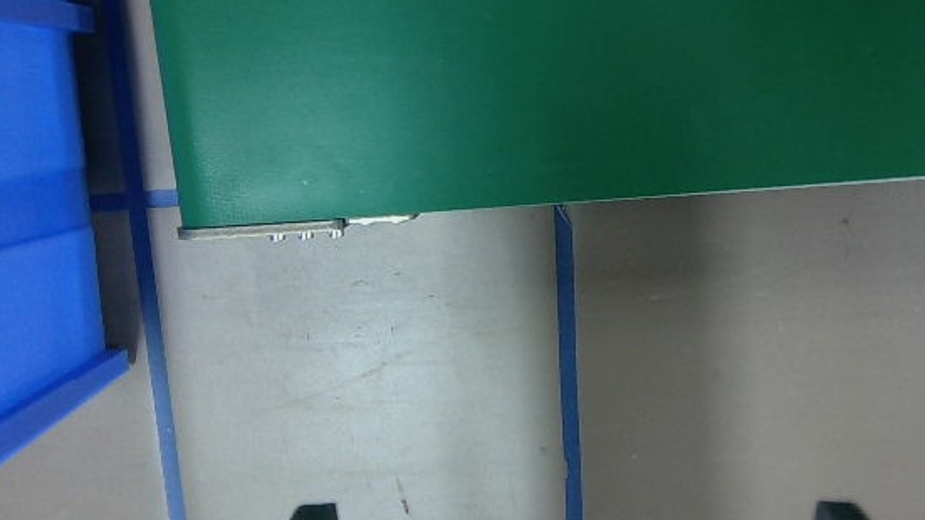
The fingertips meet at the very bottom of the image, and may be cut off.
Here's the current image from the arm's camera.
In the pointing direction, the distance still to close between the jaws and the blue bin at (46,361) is 22.0 centimeters.
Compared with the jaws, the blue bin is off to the left.
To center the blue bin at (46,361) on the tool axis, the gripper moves 24.7 centimeters left and 2.6 centimeters down.
